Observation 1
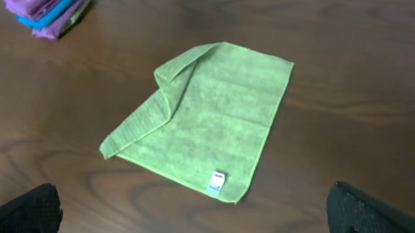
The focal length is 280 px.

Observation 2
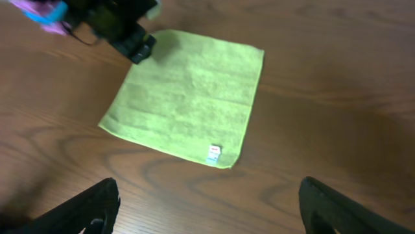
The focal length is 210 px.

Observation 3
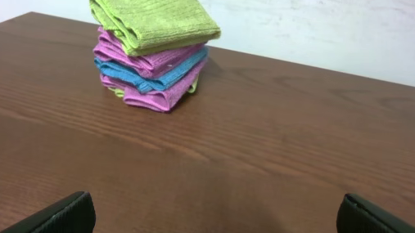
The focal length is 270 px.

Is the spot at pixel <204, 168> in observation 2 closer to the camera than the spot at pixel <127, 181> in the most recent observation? no
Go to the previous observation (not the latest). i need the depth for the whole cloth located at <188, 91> 0.476 m
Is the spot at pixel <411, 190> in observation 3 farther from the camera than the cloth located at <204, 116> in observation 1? no
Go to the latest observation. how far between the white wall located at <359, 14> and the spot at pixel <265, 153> 0.407 m
